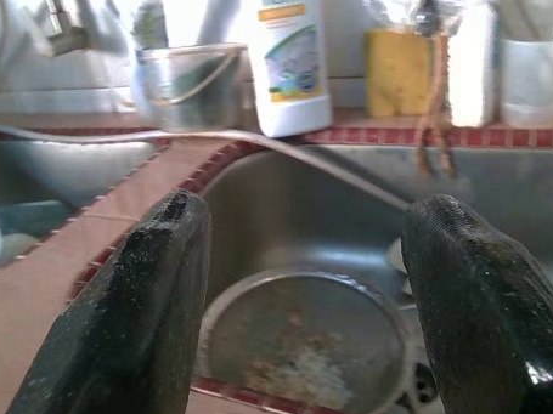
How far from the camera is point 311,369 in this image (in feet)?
1.451

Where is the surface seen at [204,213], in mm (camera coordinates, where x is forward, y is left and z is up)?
(98, 14, -1)

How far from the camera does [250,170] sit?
0.519 meters

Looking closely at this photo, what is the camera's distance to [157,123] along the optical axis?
0.602 m

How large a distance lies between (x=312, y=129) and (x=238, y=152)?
8.2 centimetres

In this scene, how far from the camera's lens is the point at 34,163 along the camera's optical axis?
27.30 inches

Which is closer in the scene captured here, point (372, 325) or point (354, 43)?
point (372, 325)

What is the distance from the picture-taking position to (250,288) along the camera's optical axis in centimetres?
45.6

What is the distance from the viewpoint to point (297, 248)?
1.838 ft

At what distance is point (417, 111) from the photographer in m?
0.510

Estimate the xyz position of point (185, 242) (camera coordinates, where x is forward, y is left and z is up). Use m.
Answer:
(0.079, 0.015, -0.006)

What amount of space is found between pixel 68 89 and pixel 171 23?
0.223m

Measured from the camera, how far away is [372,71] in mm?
507

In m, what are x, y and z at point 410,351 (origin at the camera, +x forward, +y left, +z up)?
(0.388, -0.104, -0.113)

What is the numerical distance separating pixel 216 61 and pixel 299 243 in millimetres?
220

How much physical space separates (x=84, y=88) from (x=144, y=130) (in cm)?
17.1

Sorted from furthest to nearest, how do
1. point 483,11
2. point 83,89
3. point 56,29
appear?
point 83,89, point 56,29, point 483,11

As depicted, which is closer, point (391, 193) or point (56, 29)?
point (391, 193)

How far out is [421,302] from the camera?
0.097 metres

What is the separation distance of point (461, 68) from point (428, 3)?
0.072 m

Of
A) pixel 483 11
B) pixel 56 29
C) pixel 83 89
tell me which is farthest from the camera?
pixel 83 89

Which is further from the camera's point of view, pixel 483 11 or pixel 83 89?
pixel 83 89
